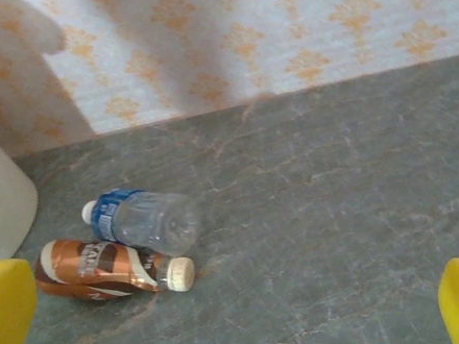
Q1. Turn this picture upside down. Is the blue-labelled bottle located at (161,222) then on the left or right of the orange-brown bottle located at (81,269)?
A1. Left.

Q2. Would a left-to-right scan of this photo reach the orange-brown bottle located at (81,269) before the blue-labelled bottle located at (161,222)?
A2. Yes.

